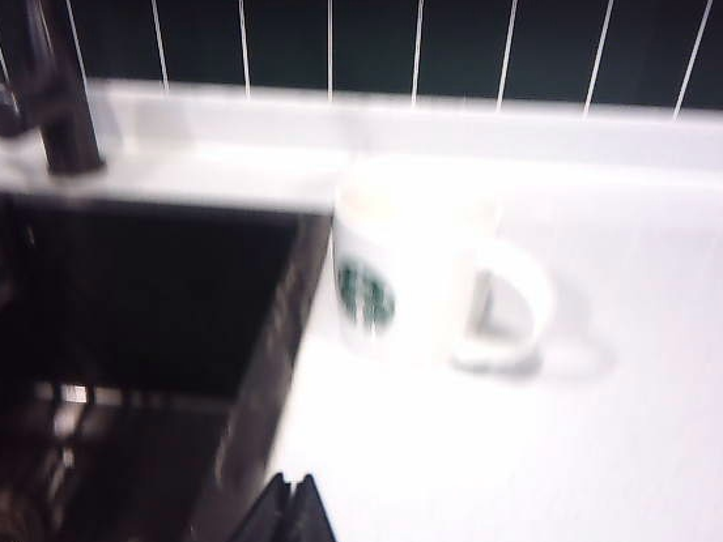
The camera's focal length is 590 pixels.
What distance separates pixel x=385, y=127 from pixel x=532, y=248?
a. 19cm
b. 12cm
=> a
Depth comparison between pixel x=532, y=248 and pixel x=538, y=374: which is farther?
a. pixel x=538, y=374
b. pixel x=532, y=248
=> b
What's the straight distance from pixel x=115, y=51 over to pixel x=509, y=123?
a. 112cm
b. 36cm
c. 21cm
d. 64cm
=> b
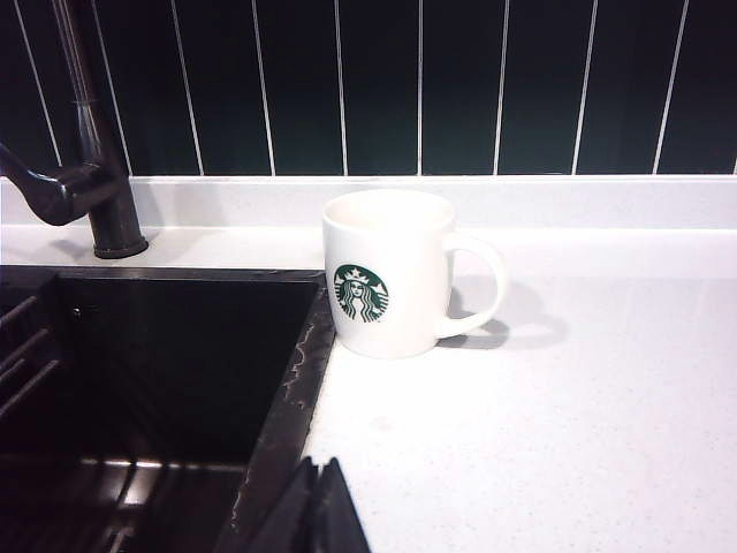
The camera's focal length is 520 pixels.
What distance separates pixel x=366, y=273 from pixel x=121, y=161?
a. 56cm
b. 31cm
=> b
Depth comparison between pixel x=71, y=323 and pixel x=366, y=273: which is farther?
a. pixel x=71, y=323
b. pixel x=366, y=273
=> a
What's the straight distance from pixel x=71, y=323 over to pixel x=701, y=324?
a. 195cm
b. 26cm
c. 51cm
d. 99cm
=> c
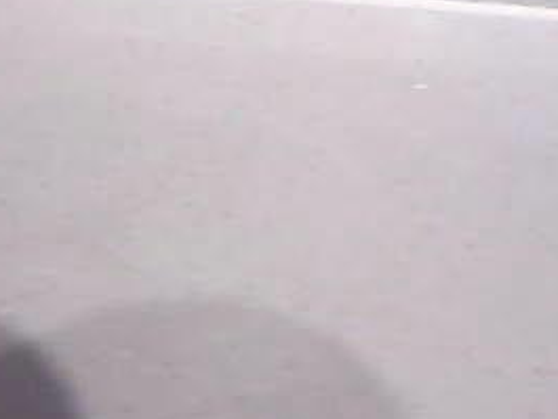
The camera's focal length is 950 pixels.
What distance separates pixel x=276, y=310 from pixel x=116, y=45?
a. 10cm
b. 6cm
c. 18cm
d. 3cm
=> a
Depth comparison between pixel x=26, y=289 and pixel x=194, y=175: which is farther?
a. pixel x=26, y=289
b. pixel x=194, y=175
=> b
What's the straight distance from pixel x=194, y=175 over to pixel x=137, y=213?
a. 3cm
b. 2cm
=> b
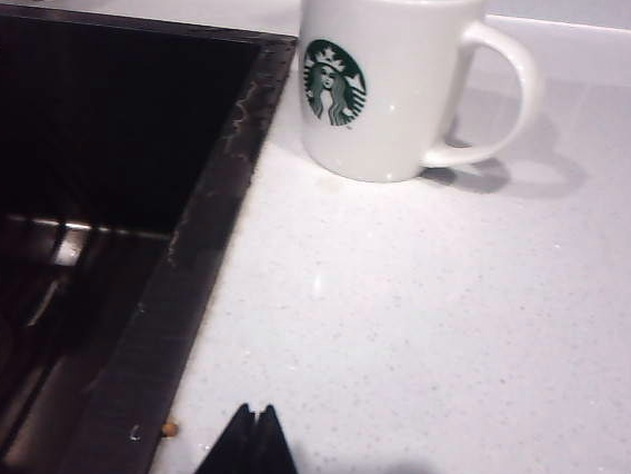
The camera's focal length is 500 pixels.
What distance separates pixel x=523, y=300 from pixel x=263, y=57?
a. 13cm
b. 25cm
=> b
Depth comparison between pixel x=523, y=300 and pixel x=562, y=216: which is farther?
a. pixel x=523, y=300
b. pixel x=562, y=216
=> b
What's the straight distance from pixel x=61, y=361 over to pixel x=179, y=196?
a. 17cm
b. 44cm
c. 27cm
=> a
